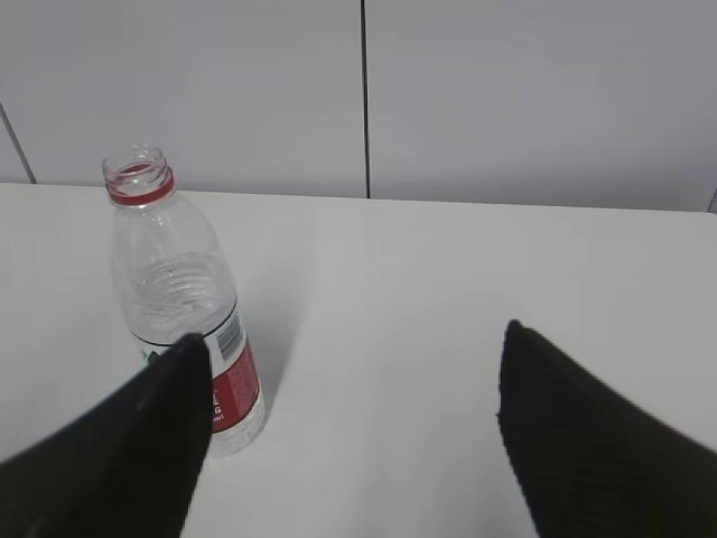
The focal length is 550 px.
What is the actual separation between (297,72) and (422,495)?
0.402 metres

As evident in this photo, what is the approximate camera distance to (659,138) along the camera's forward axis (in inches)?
22.65

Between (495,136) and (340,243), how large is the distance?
0.201m

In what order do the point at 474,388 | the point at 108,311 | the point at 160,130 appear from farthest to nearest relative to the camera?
the point at 160,130, the point at 108,311, the point at 474,388

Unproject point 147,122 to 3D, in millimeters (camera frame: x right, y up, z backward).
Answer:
(-235, 138, -608)

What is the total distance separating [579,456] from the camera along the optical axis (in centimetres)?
8.7

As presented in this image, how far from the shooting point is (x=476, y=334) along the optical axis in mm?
466

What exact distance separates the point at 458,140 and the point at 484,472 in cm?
34.4

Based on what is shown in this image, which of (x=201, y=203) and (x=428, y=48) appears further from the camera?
(x=201, y=203)

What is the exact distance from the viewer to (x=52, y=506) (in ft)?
0.210

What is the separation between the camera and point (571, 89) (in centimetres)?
54.4

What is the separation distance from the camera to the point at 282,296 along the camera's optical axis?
20.07 inches

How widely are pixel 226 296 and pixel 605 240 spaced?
0.404 metres

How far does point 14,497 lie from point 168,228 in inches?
8.92

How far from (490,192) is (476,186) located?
0.018m

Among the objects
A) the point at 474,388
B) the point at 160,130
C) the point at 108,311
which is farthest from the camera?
the point at 160,130

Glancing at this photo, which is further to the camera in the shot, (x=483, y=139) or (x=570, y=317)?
(x=483, y=139)

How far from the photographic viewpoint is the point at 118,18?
531mm

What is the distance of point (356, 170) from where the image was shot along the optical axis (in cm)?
62.3

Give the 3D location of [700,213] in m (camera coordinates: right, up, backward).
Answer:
(0.359, 0.037, -0.586)

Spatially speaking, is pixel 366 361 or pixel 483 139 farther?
pixel 483 139

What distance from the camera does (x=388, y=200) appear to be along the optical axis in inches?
24.51

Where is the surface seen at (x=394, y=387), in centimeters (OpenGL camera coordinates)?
(2.6, -10.8, -42.7)
